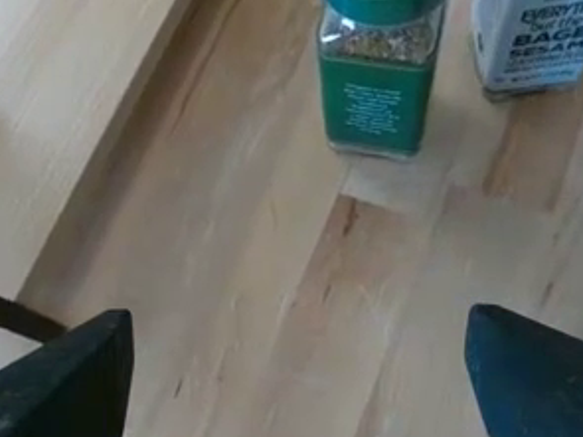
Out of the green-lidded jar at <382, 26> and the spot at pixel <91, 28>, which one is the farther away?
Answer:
the spot at pixel <91, 28>
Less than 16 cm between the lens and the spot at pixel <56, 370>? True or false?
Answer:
true
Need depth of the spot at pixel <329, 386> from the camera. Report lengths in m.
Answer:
0.259 m
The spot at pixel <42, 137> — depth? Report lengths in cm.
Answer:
26.6 cm
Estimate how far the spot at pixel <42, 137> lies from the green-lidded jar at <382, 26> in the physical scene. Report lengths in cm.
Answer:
15.0 cm
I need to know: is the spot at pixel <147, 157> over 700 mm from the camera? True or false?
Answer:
false
